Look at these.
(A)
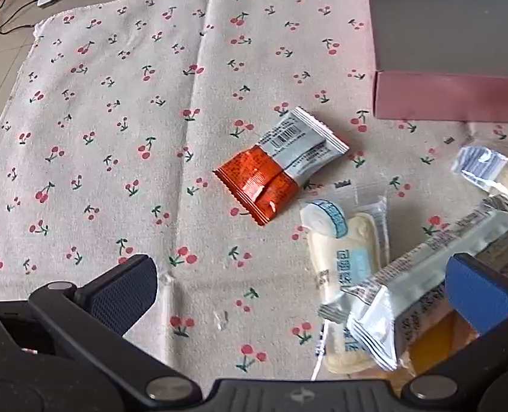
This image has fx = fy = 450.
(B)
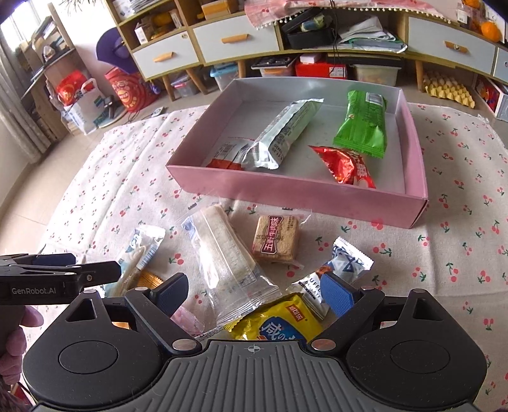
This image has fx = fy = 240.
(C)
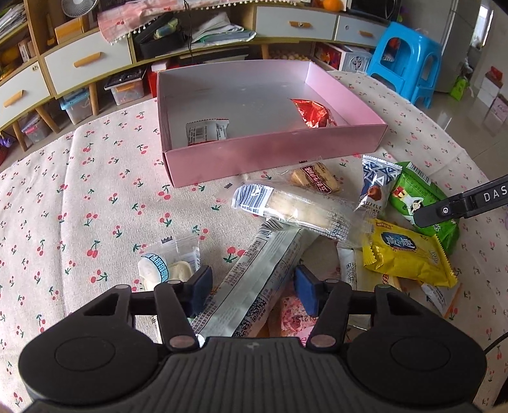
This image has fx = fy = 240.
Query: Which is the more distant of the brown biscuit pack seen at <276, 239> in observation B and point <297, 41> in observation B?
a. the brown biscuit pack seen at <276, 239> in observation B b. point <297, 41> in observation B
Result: b. point <297, 41> in observation B
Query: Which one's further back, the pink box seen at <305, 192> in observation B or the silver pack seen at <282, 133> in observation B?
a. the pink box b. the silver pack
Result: b. the silver pack
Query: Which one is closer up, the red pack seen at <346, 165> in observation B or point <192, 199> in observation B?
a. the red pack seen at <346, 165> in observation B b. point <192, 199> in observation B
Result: a. the red pack seen at <346, 165> in observation B
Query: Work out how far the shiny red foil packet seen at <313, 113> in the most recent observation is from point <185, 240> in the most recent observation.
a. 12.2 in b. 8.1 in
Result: b. 8.1 in
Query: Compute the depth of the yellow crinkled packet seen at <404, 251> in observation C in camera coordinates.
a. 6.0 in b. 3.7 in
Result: a. 6.0 in
